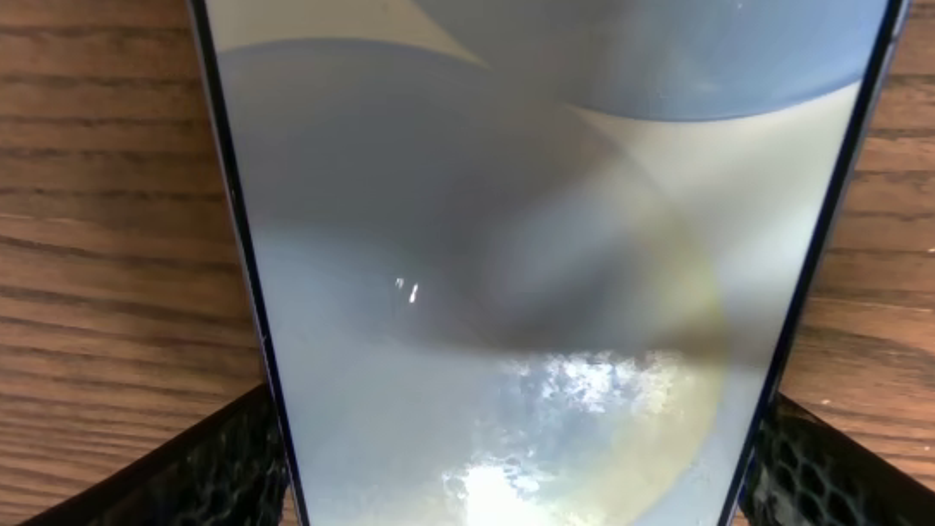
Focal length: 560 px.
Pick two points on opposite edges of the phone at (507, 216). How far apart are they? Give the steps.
Actual span ≈ 7.3 cm
Edges: (234, 216), (832, 216)
Span in pixels = 832 − 234 = 598 px
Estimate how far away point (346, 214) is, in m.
0.069
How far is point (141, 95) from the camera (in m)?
0.072
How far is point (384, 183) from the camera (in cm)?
6.7
